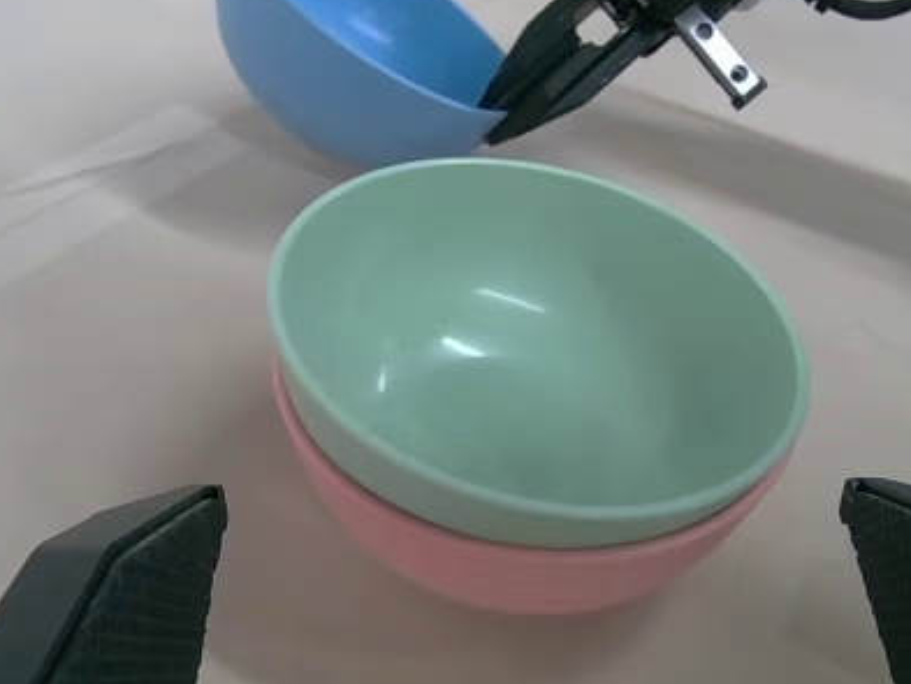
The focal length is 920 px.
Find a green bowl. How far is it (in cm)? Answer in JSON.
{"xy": [536, 360], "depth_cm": 29.2}
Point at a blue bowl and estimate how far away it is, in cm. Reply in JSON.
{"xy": [367, 63], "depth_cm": 31.9}
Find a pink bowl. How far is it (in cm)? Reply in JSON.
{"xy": [480, 573], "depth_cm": 20.2}
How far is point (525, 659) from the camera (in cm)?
22.6
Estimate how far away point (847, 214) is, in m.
0.403
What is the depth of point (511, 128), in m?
0.363
